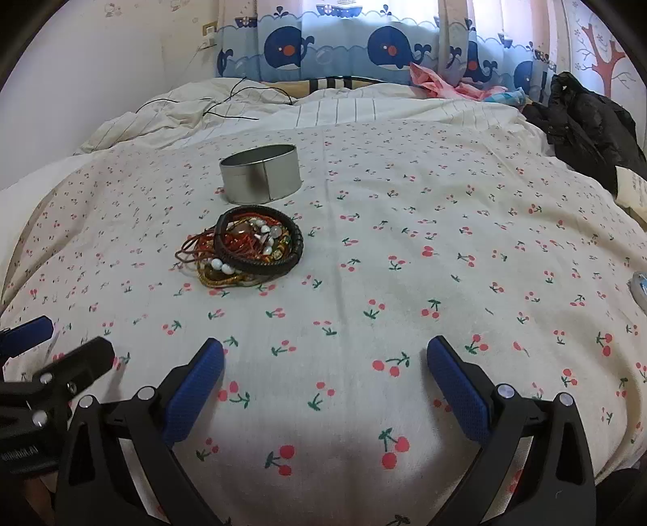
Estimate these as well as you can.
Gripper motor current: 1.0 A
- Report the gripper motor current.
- 1.0 A
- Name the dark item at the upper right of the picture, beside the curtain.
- A black jacket
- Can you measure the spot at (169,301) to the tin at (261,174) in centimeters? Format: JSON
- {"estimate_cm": 10.7}
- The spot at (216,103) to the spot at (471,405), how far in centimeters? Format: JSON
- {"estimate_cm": 70.5}
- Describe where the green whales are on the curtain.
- The whales on the curtain are dark blue, not green, and they appear along its lower part above the bed.
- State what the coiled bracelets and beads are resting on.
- They are resting on a white bed cover with a small cherry print.
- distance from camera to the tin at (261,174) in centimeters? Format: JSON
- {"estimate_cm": 16.3}
